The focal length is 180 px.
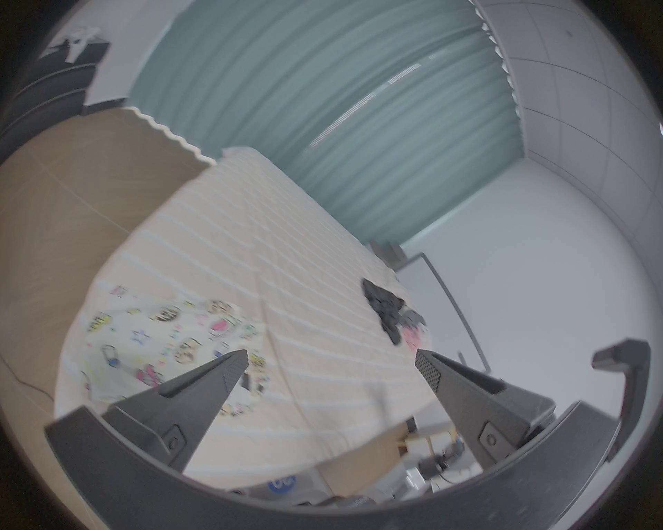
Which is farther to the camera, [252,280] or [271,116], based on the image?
[271,116]

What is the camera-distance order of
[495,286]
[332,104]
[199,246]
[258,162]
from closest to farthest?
[199,246] < [258,162] < [332,104] < [495,286]

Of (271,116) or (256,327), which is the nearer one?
(256,327)

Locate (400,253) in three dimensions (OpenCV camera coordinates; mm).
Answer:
(897, -156, 2219)

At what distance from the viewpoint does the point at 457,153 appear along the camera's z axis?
4.642ft

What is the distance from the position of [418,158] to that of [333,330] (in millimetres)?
1713

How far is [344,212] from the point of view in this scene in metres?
1.83

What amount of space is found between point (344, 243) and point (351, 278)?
14.27 inches

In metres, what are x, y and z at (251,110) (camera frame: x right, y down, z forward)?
(-0.606, -1.190, 1.035)

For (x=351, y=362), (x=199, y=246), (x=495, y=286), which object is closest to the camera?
(x=199, y=246)

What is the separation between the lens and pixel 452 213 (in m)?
1.96

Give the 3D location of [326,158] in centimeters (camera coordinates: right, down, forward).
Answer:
(-3.9, -91.4, 139.2)

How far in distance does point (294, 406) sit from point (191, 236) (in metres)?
0.48

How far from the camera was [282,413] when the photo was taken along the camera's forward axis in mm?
302

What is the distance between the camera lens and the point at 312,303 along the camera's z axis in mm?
623

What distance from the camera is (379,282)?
54.98 inches

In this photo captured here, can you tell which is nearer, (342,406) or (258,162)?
(342,406)

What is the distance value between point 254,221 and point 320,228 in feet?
1.83

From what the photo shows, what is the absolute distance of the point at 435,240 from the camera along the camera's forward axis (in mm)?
1989

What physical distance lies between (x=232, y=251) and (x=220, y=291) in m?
0.14

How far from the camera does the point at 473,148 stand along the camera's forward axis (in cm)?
136.9

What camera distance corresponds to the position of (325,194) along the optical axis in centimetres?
164.3

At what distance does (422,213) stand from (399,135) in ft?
3.24
